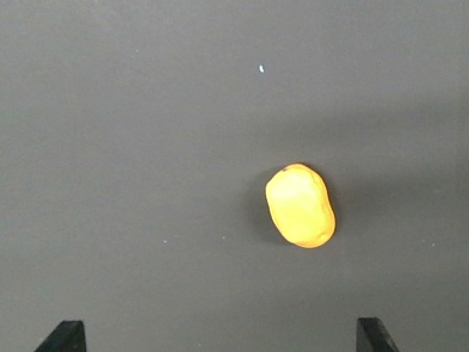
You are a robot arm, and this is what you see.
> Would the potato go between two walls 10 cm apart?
yes
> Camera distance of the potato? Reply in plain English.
The camera is 47.2 cm from the potato.
